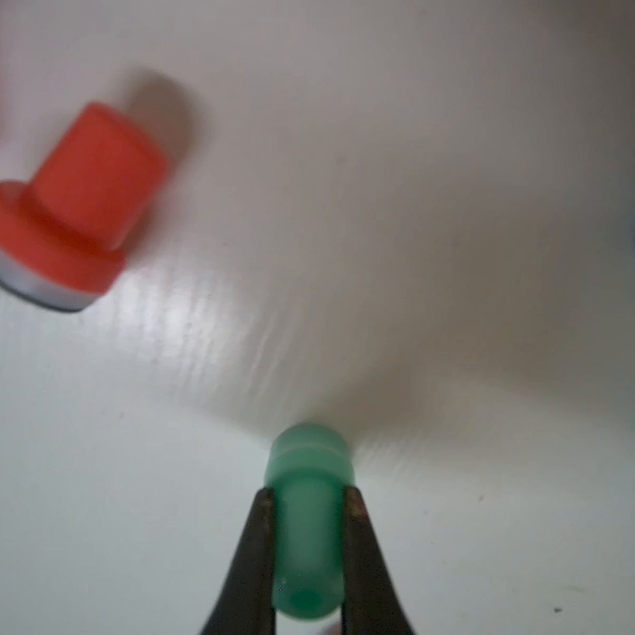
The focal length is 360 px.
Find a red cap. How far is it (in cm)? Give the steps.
Location: (50, 228)
Endpoints: (10, 290), (136, 127)
Span in the image = √((136 − 10)² + (290 − 127)²) = 206 px
Actual span ≈ 4.0 cm
Depth = focal length × actual span / span in the image = 360 × 4.0 / 206 = 7.0 cm
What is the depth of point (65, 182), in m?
0.07
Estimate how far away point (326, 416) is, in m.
0.11
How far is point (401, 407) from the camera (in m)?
0.11
